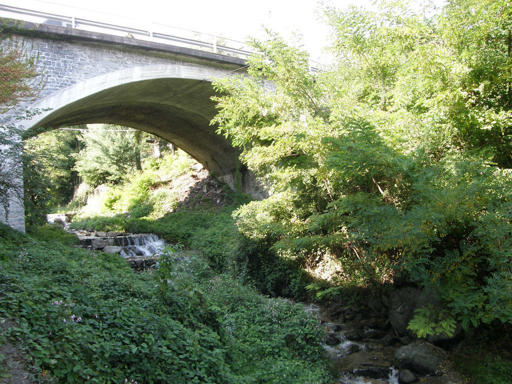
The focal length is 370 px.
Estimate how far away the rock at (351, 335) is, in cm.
711.7
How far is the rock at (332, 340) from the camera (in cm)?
694.9
